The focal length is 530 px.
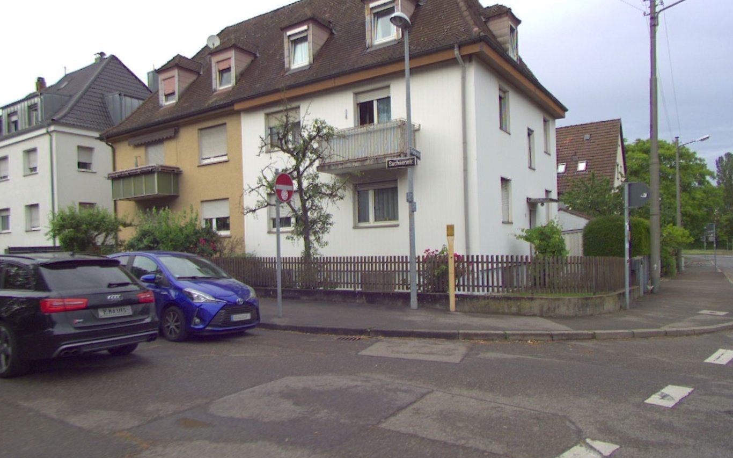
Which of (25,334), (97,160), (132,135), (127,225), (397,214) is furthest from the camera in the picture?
(97,160)

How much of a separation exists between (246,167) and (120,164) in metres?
8.11

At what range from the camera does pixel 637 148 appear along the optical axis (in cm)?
6413

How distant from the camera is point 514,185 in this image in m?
18.3

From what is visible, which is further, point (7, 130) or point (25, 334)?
point (7, 130)

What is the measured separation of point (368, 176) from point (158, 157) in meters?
10.8

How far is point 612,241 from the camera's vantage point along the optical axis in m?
19.7

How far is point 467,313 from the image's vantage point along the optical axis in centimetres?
1100

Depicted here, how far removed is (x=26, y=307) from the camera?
5.73m

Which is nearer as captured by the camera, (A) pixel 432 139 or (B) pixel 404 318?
(B) pixel 404 318

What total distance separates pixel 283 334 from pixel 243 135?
39.8 feet

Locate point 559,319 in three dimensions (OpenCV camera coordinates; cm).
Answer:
(364, 167, 1057)

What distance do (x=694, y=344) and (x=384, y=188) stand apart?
32.8 ft

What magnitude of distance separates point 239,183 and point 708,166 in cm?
5898

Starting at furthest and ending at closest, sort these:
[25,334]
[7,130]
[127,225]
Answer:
1. [7,130]
2. [127,225]
3. [25,334]

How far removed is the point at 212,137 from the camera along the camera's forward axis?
68.9 ft

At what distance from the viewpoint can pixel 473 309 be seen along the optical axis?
37.3 ft

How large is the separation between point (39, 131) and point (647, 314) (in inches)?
1136

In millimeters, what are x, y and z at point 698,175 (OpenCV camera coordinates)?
(36239, -5602, 63512)

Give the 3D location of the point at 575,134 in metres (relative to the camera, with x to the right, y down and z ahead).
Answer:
(17.01, -7.44, 46.37)

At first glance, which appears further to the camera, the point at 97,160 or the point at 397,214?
the point at 97,160

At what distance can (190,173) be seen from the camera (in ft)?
70.5

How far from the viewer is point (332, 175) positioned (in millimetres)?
17883
